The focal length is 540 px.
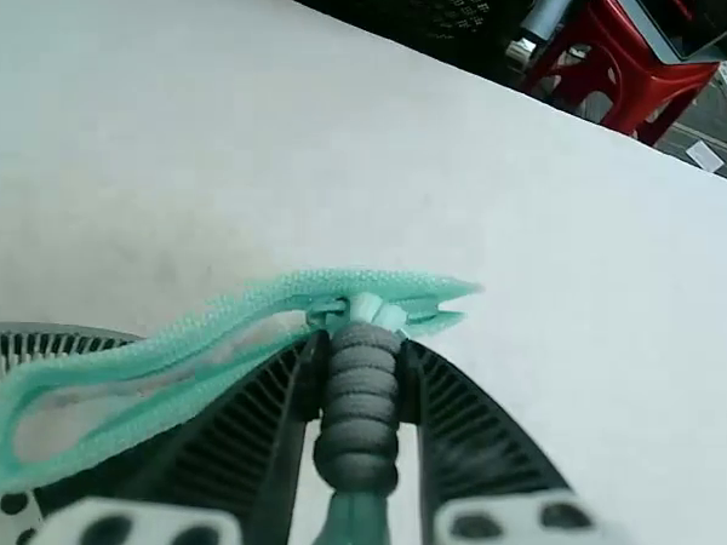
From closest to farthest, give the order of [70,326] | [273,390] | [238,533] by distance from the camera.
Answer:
1. [238,533]
2. [273,390]
3. [70,326]

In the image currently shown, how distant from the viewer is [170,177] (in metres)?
0.36

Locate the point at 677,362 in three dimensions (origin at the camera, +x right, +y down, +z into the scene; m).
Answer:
(0.221, 0.063, 0.378)

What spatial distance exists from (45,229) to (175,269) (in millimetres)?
77

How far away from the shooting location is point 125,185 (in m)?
0.35

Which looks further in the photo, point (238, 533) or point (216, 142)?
point (216, 142)

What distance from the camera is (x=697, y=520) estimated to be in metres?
0.34

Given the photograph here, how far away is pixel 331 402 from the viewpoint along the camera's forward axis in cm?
12.6

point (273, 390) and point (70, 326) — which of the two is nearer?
point (273, 390)

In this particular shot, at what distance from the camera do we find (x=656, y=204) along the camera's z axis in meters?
0.42

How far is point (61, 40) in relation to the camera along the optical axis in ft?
1.25

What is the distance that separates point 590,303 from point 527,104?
0.17 m

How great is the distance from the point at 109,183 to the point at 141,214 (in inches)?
1.15

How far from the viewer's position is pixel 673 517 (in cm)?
33.9

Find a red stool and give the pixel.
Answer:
(613, 35)

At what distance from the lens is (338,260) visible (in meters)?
0.36

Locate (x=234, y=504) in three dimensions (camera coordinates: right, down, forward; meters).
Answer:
(-0.020, 0.035, 0.085)

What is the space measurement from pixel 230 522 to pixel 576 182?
399mm
